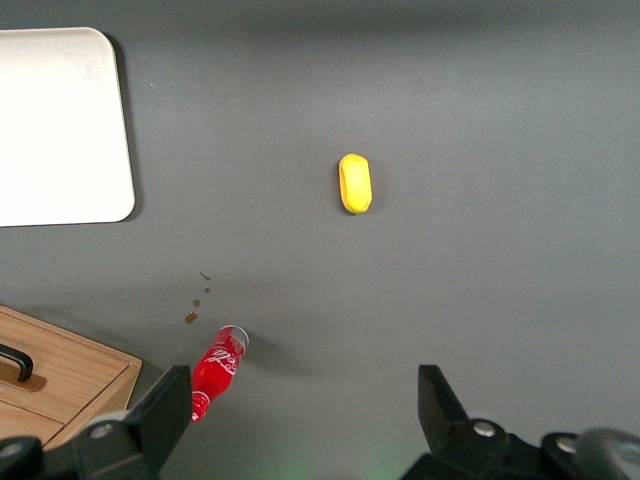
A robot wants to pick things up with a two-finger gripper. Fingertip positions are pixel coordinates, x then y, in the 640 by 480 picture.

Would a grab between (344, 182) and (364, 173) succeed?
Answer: No

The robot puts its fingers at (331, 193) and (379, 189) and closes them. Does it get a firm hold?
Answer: Yes

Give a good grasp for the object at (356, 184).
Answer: [[333, 186], [375, 181]]

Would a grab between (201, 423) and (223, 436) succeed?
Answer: No

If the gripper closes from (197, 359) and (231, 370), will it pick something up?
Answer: No

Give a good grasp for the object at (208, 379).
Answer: [[191, 383], [225, 399]]

